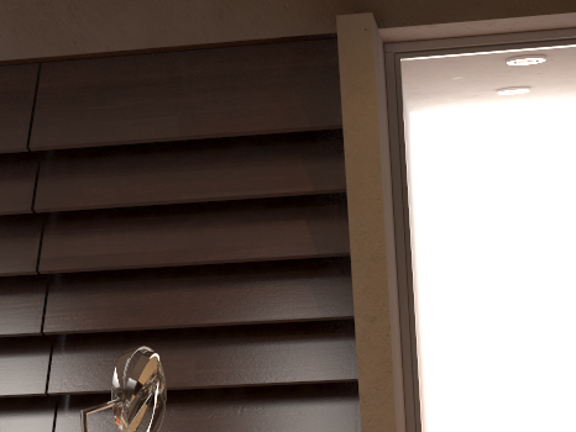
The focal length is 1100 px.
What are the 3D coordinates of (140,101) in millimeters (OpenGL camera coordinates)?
(-453, 349, -3432)

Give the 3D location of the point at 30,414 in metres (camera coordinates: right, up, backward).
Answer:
(-0.82, -0.63, -3.47)

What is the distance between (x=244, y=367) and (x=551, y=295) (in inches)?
40.4

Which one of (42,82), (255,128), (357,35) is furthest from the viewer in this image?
(42,82)

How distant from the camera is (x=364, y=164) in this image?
121 inches

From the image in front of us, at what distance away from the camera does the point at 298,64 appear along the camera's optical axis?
3.40m

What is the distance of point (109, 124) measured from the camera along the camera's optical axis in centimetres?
340

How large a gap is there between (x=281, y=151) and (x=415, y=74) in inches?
21.9

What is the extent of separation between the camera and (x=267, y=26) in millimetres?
3383

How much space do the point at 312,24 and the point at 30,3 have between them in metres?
0.89

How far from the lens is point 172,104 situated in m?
3.40

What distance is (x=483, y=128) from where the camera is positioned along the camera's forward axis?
356 cm

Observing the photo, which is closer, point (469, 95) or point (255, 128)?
point (255, 128)

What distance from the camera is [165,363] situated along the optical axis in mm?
3376

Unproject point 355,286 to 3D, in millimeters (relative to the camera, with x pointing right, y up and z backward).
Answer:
(190, -201, -3082)

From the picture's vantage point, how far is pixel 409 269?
3.58 m

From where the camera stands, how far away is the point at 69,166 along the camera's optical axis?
11.4 ft

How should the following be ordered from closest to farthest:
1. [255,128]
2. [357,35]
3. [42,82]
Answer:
[357,35]
[255,128]
[42,82]

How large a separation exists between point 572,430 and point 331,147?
3.98 feet

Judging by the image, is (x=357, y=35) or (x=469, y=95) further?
(x=469, y=95)

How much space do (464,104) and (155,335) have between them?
1.24 m

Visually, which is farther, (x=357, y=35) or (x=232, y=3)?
(x=232, y=3)

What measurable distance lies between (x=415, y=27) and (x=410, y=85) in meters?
0.29
